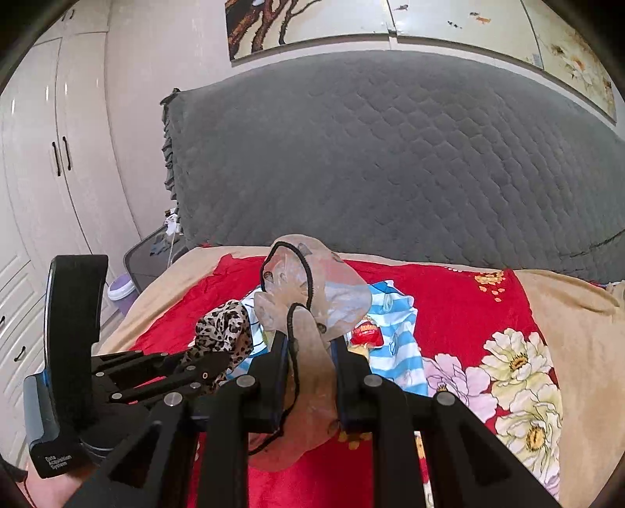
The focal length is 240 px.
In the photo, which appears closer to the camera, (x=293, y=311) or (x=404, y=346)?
(x=293, y=311)

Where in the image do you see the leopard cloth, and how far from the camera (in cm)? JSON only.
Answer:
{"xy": [225, 328], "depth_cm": 18.4}

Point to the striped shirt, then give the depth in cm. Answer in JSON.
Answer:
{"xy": [395, 332], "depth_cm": 37.5}

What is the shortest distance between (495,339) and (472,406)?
0.14 m

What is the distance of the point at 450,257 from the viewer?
58.7 cm

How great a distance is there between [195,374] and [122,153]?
1.68 m

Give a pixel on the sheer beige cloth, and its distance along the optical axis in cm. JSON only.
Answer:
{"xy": [313, 281], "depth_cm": 10.7}

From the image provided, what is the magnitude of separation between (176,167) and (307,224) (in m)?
0.54

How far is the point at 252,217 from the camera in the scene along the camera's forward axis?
0.72 metres

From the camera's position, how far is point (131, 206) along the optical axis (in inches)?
49.06

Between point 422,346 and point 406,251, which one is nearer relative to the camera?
point 422,346

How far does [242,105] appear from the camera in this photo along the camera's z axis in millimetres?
562

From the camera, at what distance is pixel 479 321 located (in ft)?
1.19

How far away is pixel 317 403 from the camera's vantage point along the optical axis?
94 mm

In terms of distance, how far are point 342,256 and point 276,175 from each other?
0.966ft

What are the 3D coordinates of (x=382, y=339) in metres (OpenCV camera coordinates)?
(0.115, 0.107, 0.363)

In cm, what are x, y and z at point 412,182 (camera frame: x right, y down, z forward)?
(25.6, -22.9, 53.9)

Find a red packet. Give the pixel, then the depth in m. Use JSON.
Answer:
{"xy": [365, 334], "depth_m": 0.361}

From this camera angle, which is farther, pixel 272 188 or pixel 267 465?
pixel 272 188

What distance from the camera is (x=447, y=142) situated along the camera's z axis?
459mm

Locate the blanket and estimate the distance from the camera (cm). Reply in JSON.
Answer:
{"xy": [449, 305], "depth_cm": 41.3}

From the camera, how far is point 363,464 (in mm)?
227
